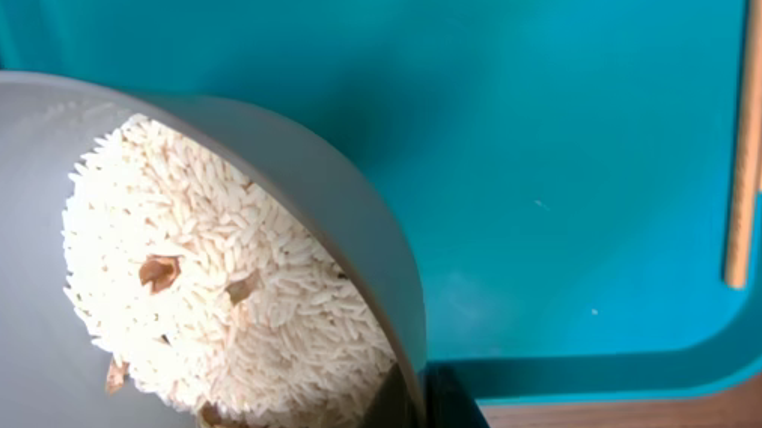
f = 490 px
### left or right of the jaws: the teal tray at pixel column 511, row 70
a. left
b. right
b

